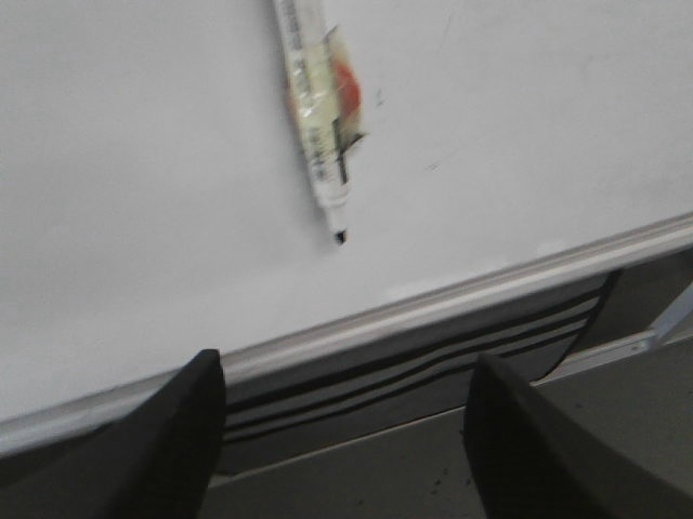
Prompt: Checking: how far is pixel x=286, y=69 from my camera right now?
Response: 0.211m

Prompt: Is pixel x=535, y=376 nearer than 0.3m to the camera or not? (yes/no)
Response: no

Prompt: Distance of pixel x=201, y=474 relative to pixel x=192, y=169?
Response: 0.147m

